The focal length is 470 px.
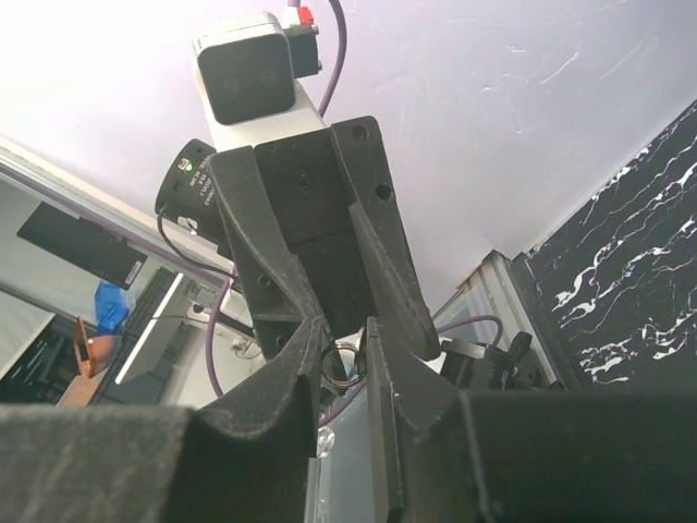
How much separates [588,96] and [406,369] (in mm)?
699

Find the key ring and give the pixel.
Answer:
(334, 365)

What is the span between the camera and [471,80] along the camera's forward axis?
25.65 inches

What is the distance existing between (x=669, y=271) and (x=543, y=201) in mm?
271

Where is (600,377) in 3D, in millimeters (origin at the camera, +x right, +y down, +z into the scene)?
(276, 127, 510)

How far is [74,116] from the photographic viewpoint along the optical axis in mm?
685

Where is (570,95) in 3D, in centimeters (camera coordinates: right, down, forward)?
(31.2, -23.4, 65.9)

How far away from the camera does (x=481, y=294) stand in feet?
2.569

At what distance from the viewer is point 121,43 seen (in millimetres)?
630

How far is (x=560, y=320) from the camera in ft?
1.976

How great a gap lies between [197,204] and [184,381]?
2.524 meters

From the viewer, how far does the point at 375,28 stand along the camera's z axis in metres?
0.620

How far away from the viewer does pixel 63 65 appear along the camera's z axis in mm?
647

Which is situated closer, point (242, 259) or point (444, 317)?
point (242, 259)

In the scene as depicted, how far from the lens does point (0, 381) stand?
2396mm

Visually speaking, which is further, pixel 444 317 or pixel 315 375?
pixel 444 317

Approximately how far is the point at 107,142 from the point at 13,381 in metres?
2.348

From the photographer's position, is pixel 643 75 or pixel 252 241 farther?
pixel 643 75
